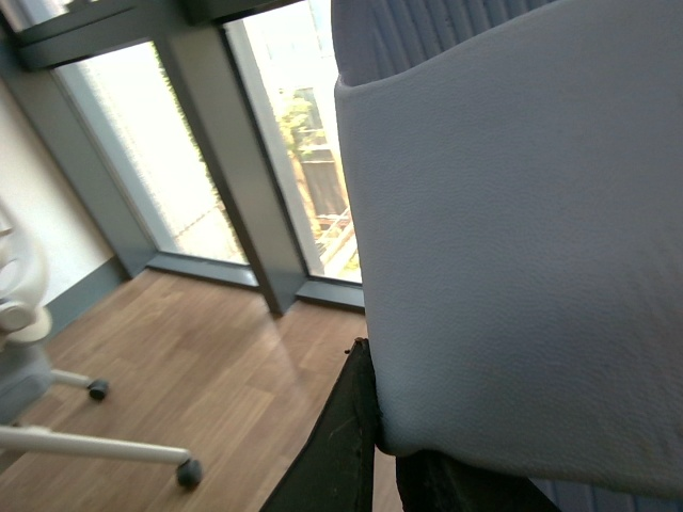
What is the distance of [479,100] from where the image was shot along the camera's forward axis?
7.6 cm

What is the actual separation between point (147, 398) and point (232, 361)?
22.6 centimetres

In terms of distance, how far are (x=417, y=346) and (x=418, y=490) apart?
0.078ft

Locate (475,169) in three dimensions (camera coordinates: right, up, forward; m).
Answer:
(0.024, 0.016, 0.075)

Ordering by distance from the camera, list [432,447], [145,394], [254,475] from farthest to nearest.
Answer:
[145,394] → [254,475] → [432,447]

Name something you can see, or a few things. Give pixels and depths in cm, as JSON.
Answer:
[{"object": "white slipper", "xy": [513, 236], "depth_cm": 7.1}]

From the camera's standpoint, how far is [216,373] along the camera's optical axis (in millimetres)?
1089

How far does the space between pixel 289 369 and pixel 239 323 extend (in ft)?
0.913

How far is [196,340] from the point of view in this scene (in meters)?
1.227

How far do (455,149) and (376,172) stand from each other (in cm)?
1.5

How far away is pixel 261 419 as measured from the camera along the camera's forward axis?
36.90 inches

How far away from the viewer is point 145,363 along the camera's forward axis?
3.917 ft

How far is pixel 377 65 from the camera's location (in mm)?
76

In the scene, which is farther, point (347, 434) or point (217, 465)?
point (217, 465)

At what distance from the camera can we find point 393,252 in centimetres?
7.6

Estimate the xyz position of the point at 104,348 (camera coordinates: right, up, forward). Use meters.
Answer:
(-0.721, -0.263, 1.288)

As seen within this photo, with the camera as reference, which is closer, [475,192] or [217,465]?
[475,192]

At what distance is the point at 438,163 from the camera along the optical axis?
0.248ft
